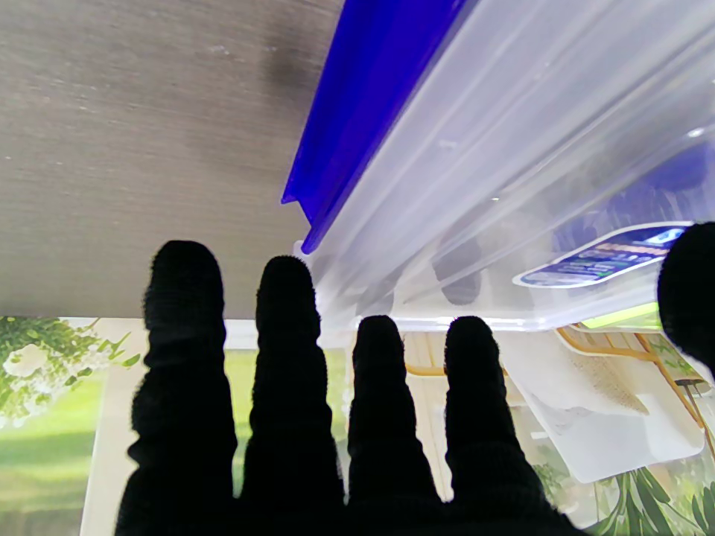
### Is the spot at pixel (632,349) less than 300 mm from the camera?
no

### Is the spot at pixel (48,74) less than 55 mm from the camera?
no

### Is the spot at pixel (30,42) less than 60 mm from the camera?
no

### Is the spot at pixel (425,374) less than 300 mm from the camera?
no

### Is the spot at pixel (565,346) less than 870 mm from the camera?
yes

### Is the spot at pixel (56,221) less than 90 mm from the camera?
no

